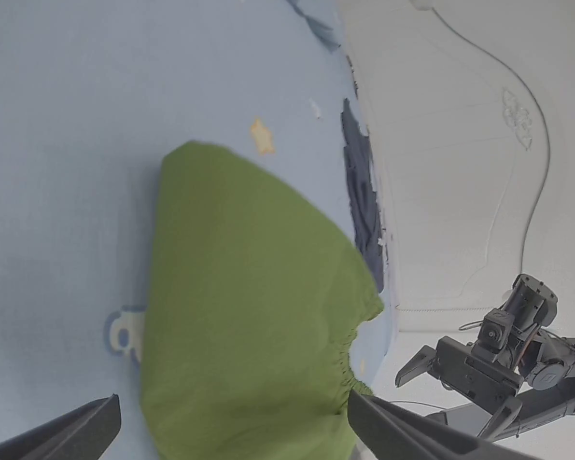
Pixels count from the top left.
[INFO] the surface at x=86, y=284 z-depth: 82 mm
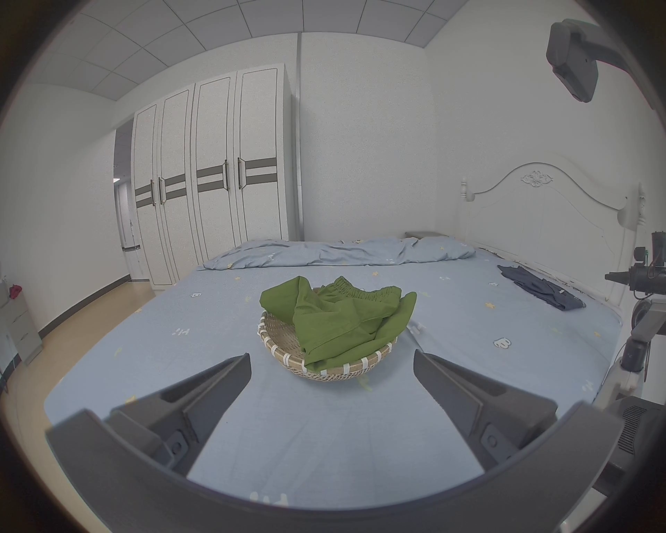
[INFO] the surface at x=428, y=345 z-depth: 345 mm
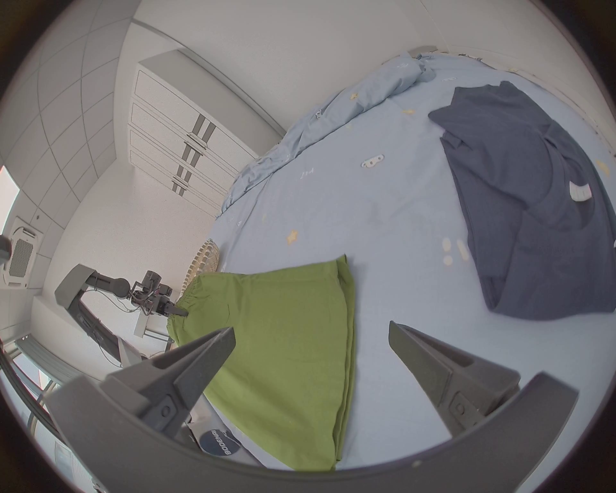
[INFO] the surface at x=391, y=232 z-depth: 208 mm
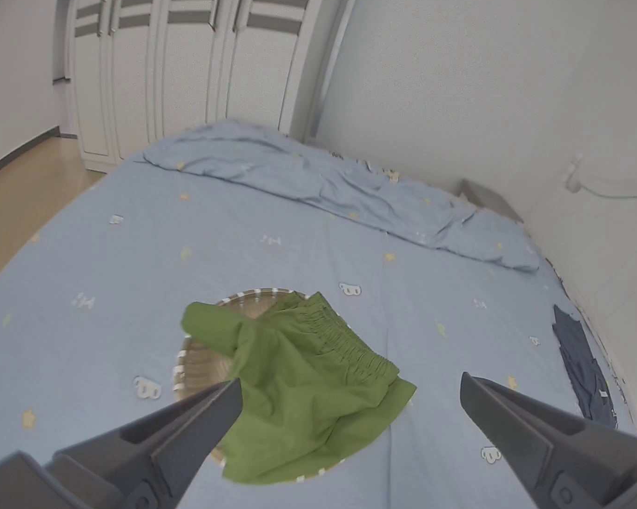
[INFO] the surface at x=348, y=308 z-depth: 494 mm
